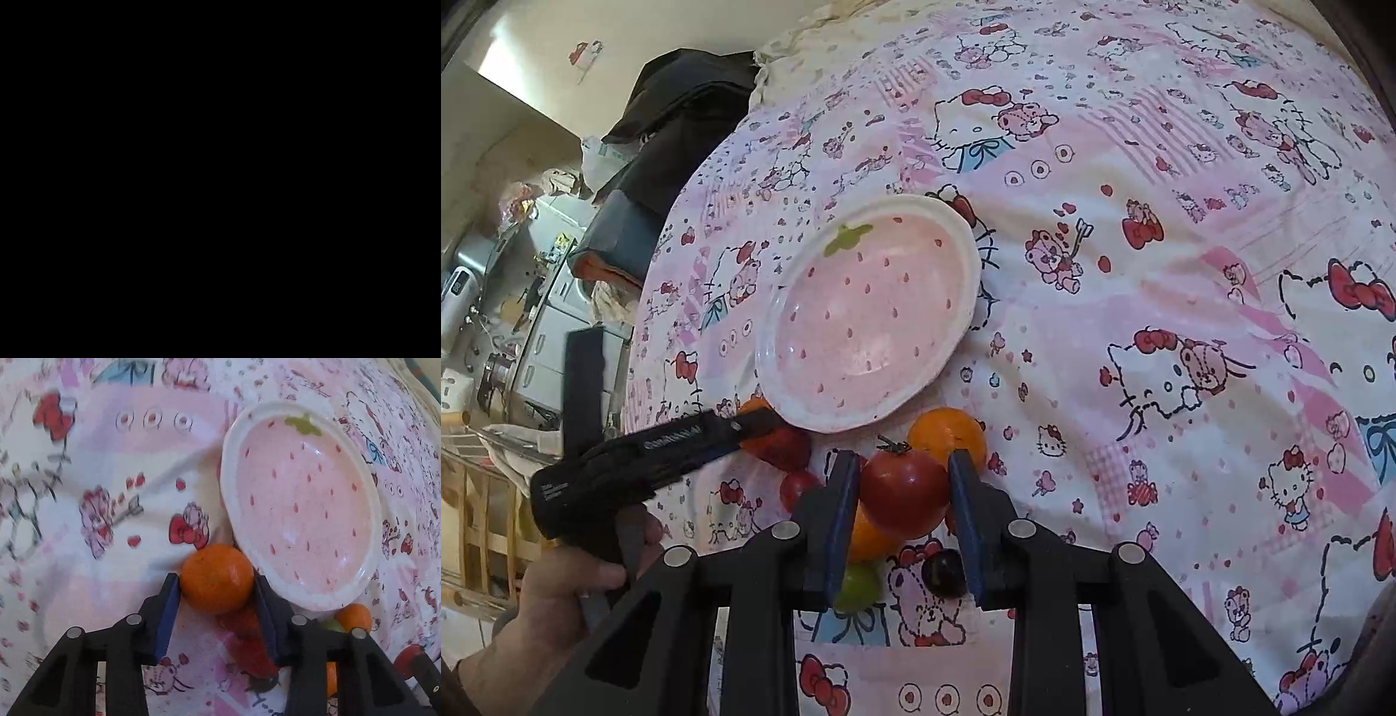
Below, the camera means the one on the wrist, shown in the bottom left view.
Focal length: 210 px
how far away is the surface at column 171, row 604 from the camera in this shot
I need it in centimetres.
9.4 cm.
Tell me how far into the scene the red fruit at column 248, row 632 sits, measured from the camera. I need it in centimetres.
12.8 cm.
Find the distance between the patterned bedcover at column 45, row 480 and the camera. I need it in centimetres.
10.2 cm.
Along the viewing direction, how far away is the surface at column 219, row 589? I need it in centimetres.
10.3 cm.
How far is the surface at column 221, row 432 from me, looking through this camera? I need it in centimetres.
14.5 cm.
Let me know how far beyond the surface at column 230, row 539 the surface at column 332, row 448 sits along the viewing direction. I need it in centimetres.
6.0 cm.
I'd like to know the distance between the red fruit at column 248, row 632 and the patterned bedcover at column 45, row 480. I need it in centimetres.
17.4 cm.
